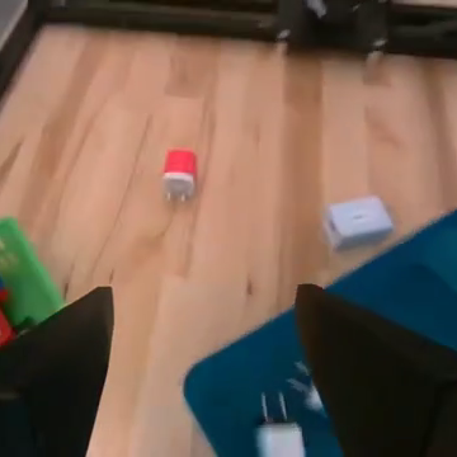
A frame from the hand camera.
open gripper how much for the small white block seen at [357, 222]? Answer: About 5.4 centimeters.
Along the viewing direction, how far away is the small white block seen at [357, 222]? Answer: About 35.1 centimeters.
